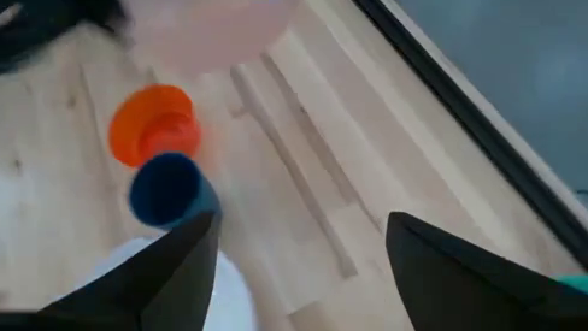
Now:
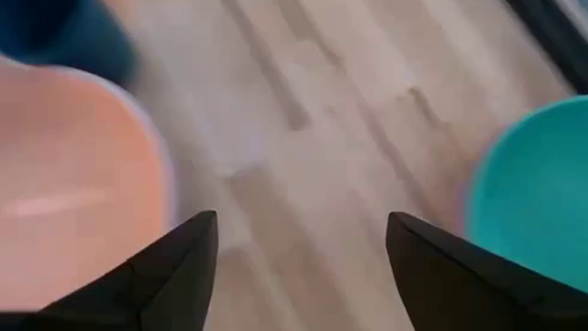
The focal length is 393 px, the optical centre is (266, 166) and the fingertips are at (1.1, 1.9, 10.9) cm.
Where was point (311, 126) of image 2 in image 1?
[357, 275]
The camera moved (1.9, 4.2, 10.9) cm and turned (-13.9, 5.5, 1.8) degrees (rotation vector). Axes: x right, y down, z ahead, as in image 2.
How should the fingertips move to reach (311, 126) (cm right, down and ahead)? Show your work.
Same point in image 1: (357, 275)
Lens distortion: small
Without the rotation = (357, 275) rotated by (13.9, -5.5, -1.8) degrees = (317, 174)
Parallax in y = 174 - 126 = 48 px
Pixels from centre = 174 - 166 = 8 px
Depth = (focal length * move down - pixels from centre * move ahead) / parallax = (393 * 4.2 - 8 * 10.9) / 48 = (1650.6 - 87.2) / 48 = 1563.4 / 48 = 32.6 cm
Right of the camera = (x - centre x) * depth / focal length = (311 - 266) * 32.6 / 393 = 3.7 cm
Down from the camera = (y - centre y) * depth / focal length = (126 - 166) * 32.6 / 393 = -3.3 cm
Offset = (right, down, depth) - fingertips = (3.7, -3.3, 32.6) - (1.1, 1.9, 10.9) = (2.6, -5.2, 21.7) cm
Between the fingers? no
